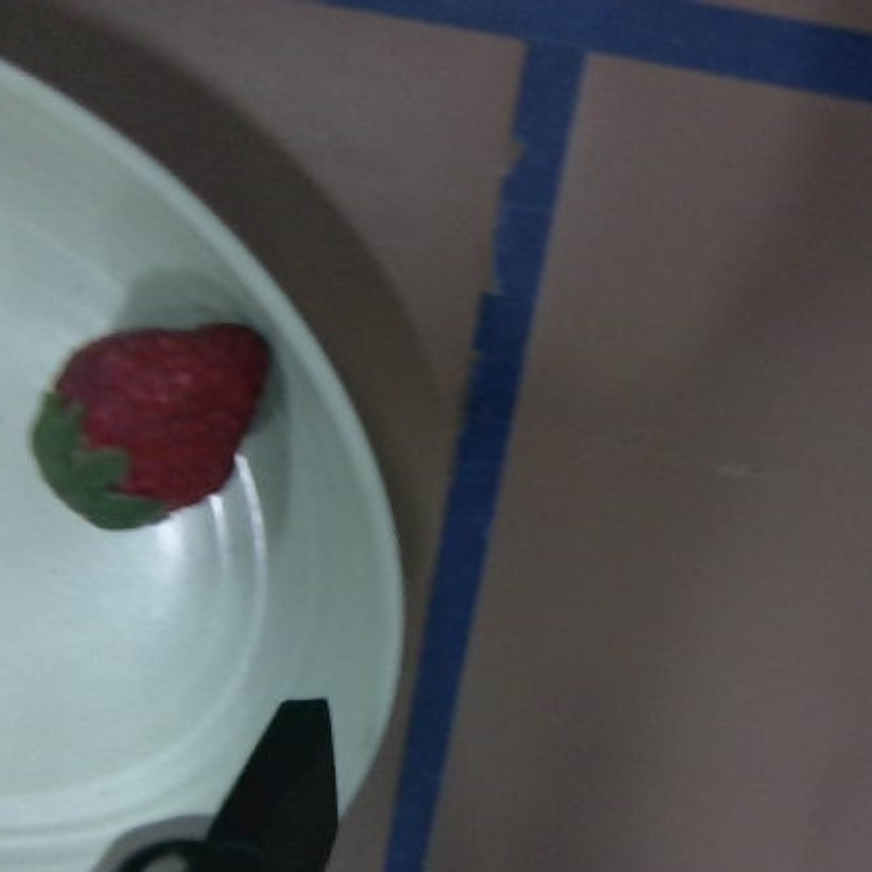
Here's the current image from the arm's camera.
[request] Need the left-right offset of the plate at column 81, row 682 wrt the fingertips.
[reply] 10.9 cm to the left
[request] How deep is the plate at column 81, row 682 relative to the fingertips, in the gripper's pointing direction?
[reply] 3.6 cm
